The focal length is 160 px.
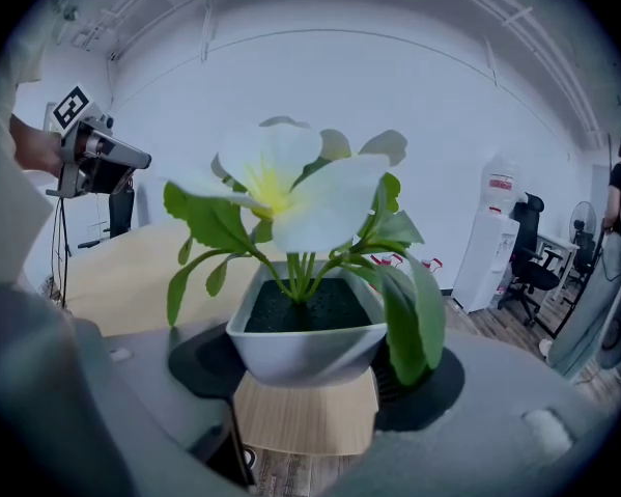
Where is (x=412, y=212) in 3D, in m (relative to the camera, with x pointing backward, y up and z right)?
(-0.963, 0.246, 0.707)

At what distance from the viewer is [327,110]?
766 millimetres

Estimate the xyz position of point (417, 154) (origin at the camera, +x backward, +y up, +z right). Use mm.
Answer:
(-814, 613, 706)

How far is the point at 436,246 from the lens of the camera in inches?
40.94

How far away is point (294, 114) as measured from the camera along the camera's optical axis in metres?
0.787

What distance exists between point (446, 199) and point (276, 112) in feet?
4.326

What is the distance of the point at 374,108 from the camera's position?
0.733 metres

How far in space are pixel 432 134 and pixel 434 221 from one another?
0.617 meters

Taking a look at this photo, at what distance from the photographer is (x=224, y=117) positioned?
795mm

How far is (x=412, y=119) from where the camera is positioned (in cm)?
72.9

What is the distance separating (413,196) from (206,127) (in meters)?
1.533

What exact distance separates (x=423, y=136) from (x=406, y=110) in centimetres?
20.3

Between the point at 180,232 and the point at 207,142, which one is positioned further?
the point at 207,142

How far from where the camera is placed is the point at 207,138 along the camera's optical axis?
84.7cm

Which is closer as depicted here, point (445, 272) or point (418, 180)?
point (418, 180)

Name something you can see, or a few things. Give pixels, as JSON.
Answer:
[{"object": "square white pot", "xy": [305, 341]}]

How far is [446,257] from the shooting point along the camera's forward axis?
1069 mm

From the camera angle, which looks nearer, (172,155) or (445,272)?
(172,155)
